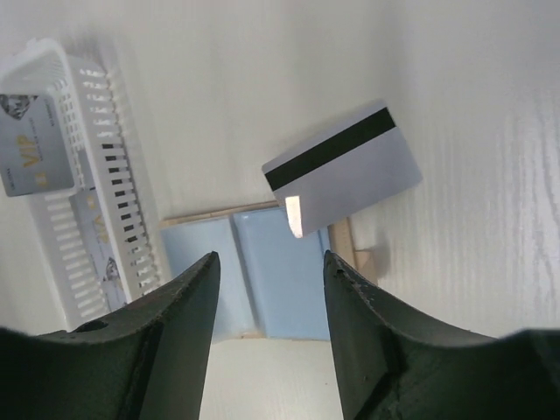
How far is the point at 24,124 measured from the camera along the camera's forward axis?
0.299 meters

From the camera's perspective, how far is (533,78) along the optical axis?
0.165 m

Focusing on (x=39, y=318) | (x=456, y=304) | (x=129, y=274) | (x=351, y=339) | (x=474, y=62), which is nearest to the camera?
(x=351, y=339)

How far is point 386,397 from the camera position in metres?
0.066

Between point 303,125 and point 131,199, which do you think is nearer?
point 303,125

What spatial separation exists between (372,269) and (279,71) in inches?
5.50

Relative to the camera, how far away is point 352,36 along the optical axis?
195 millimetres

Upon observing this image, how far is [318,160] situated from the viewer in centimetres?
21.5

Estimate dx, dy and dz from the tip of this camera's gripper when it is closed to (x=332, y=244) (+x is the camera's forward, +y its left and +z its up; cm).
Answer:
(7.4, -3.8, 0.0)

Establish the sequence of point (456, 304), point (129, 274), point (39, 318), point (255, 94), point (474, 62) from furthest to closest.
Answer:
point (39, 318) > point (129, 274) > point (255, 94) > point (456, 304) > point (474, 62)

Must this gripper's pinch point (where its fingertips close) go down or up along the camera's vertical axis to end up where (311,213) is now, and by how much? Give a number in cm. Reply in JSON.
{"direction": "up", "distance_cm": 2.0}

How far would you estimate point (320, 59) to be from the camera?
0.675 ft

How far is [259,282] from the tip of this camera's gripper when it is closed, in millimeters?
108

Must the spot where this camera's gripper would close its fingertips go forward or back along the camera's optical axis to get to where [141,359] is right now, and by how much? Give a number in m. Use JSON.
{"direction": "back", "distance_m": 0.089}

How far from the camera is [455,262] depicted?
0.197m

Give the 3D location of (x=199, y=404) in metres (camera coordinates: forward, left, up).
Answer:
(0.108, 0.026, -0.061)

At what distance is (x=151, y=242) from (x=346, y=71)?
0.212 metres

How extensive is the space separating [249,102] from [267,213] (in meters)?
0.076

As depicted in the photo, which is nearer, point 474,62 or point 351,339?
point 351,339

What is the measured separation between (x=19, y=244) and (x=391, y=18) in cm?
44.4

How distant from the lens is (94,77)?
270 mm

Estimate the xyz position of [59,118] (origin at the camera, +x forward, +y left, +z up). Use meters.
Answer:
(0.319, 0.207, 0.089)

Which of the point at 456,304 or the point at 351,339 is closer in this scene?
the point at 351,339

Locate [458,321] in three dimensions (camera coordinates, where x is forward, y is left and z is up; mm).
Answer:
(203, -106, -65)

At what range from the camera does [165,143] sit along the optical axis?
270mm

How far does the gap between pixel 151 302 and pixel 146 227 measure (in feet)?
0.740

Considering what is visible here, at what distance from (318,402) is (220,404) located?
0.099 metres
